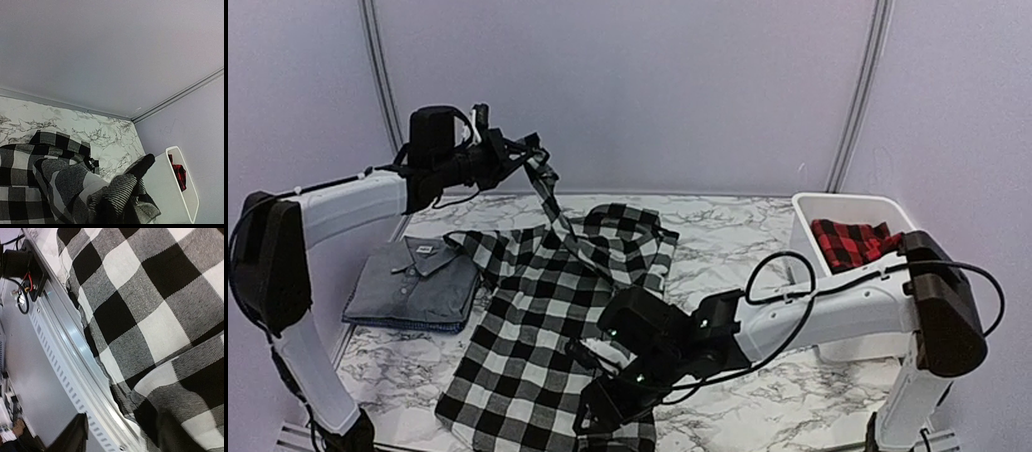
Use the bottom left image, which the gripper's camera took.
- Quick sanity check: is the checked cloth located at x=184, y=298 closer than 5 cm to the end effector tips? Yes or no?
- No.
